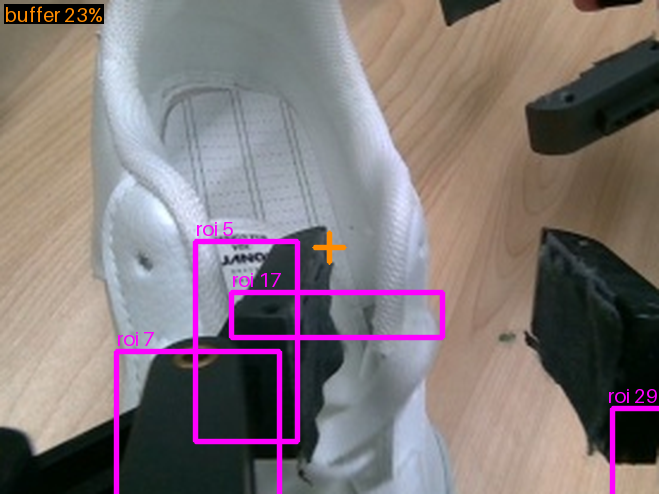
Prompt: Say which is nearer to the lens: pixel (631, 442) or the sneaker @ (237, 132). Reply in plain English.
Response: Measured from the camera, the closer of pixel (631, 442) and the sneaker @ (237, 132) is pixel (631, 442).

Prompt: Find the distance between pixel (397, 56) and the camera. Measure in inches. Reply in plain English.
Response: The depth of pixel (397, 56) is 11.0 in.

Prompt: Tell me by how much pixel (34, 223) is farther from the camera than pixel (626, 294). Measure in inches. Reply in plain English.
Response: How much farther pixel (34, 223) is than pixel (626, 294) from the camera: 4.6 in.

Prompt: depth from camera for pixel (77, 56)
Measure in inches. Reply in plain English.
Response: Seen from the camera, pixel (77, 56) lies at a depth of 8.8 in.

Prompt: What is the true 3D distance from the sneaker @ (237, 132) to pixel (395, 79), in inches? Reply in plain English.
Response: A straight line from the sneaker @ (237, 132) to pixel (395, 79) would be 4.6 in long.

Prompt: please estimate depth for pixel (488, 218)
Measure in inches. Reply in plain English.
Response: The estimated depth of pixel (488, 218) from the camera is 9.9 in.

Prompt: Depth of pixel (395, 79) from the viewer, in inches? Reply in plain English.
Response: The estimated depth of pixel (395, 79) from the camera is 10.7 in.

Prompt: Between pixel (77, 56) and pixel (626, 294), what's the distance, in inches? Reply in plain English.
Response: The 3D distance between pixel (77, 56) and pixel (626, 294) comes to 8.9 in.

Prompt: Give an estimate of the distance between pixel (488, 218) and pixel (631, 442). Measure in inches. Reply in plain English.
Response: Between pixel (488, 218) and pixel (631, 442), the distance is 7.3 in.

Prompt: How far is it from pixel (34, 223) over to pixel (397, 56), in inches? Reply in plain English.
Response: The distance of pixel (34, 223) from pixel (397, 56) is about 7.5 in.

